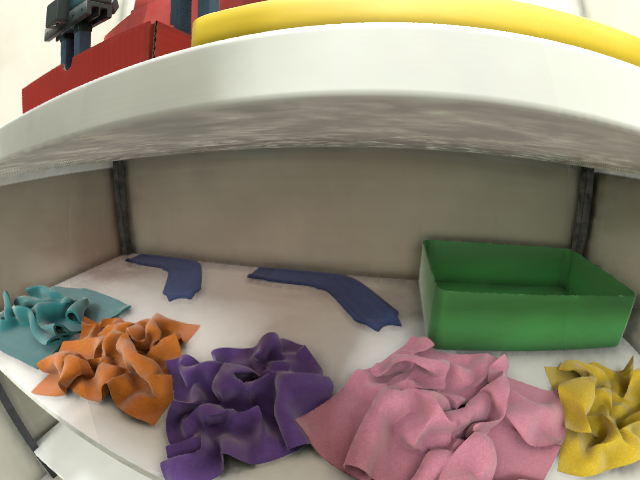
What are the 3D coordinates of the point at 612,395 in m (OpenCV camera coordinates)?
(0.387, 0.206, 0.260)

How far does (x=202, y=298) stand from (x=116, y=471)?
48.3 centimetres

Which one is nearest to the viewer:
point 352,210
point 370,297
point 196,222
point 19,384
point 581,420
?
point 581,420

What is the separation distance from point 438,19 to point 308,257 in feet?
2.274

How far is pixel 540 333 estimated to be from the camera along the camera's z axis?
1.293 ft

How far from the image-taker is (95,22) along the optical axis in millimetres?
283

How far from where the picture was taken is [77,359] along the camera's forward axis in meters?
0.320

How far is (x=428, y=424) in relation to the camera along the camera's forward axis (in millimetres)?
261

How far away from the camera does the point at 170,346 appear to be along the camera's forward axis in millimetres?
428

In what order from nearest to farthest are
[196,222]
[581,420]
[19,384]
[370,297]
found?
[581,420], [19,384], [370,297], [196,222]

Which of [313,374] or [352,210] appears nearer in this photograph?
[313,374]

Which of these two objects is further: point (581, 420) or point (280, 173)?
point (280, 173)

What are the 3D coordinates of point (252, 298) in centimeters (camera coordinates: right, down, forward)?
(-13.5, 11.7, 62.5)

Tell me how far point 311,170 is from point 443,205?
0.304 m

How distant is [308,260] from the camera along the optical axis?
769mm

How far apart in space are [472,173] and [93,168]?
0.991 m

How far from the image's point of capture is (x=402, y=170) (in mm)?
664

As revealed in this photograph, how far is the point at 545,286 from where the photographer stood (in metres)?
0.627

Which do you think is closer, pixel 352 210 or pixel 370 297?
pixel 370 297

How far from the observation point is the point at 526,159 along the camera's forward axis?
58.8cm

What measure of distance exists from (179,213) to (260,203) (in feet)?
0.830

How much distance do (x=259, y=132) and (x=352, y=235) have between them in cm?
52.8

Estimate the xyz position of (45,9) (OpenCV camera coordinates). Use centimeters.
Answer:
(-69.9, -58.7, 44.1)
